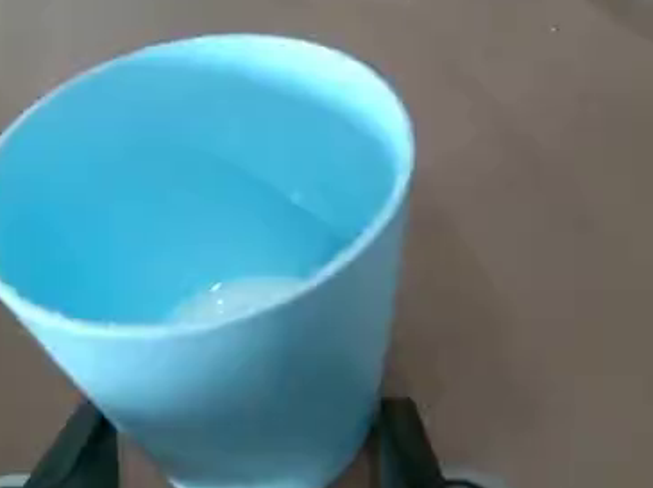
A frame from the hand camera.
Operator: Give a pixel on the blue ceramic cup, and its distance along the optical axis in millimeters. Write "absent" for anything that's not in the picture.
Robot: [194, 258], 172 mm
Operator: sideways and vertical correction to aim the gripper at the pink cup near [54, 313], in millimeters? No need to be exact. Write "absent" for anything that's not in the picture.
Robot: absent
